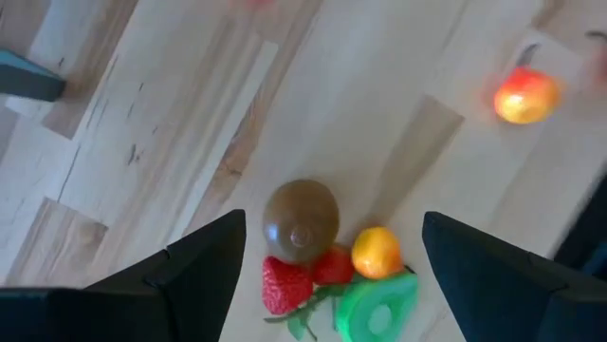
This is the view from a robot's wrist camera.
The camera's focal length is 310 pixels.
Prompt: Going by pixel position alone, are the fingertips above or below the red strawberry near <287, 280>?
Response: Above.

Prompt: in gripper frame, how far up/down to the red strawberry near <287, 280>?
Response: Down by 2.6 inches.

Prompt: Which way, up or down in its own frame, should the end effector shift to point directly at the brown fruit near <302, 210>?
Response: Down.

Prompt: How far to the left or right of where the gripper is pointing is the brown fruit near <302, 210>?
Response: Left by 0.5 inches.

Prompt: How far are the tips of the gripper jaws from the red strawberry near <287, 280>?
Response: Approx. 3.4 inches.

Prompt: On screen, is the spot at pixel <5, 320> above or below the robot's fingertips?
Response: Below.

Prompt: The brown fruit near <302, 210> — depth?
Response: Approx. 6.9 inches.

